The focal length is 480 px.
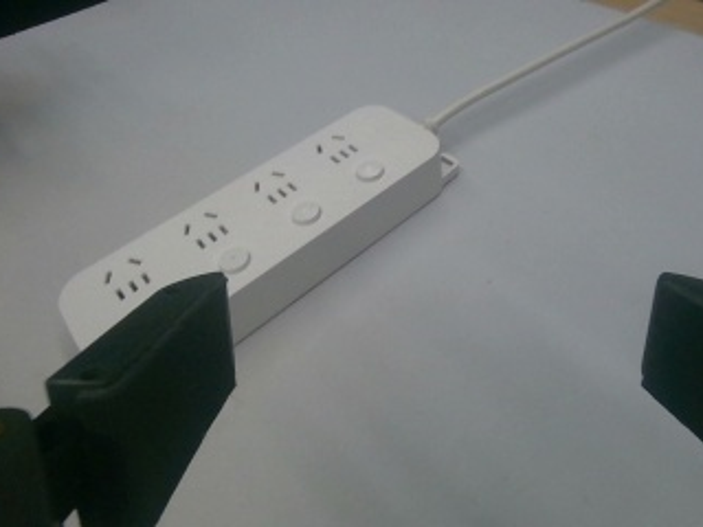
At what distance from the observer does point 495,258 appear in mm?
249

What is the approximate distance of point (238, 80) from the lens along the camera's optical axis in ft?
1.296

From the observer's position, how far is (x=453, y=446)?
0.191 m

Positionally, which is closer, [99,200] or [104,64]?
[99,200]

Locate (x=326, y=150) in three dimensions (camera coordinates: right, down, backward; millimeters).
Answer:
(-14, -64, -273)

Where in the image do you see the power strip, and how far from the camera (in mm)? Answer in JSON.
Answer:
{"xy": [258, 225], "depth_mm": 241}

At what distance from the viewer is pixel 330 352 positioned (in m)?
0.227

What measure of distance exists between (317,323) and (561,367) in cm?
11.5

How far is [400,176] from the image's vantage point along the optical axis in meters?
0.251

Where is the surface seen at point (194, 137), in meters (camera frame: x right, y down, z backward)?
(-0.112, -0.091, -0.352)

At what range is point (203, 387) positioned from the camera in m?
0.081

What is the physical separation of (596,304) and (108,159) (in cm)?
32.9

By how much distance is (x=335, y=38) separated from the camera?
41.9 centimetres

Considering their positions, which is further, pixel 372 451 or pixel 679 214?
pixel 679 214

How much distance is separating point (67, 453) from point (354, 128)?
0.808 ft

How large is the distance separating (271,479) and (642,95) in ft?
1.089

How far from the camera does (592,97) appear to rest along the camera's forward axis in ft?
1.053

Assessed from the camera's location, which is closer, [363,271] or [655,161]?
[363,271]
